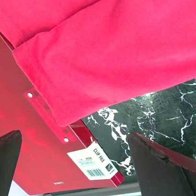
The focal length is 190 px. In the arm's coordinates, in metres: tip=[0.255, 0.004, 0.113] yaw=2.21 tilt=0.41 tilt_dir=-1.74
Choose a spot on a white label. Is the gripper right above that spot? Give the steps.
White label: pixel (95, 160)
Where the gripper would land: (98, 86)
Error right in the image: about 0.005 m
Error up in the image: about -0.127 m
Image right, in the arm's axes = (cos(yaw), sin(yaw)) = (cos(2.21), sin(2.21)) = (-0.597, 0.803)
Image up, in the arm's axes = (-sin(yaw), cos(yaw)) = (-0.803, -0.597)
Move = error right * image right + error up * image up = 0.005 * (-0.597, 0.803) + (-0.127) * (-0.803, -0.597) = (0.099, 0.080) m
New position = tip + move = (0.255, 0.004) + (0.099, 0.080) = (0.354, 0.084) m
Distance to move = sqrt(0.099^2 + 0.080^2) = 0.127 m
Lined up (within 0.02 m)? 0.127 >= 0.02, so no
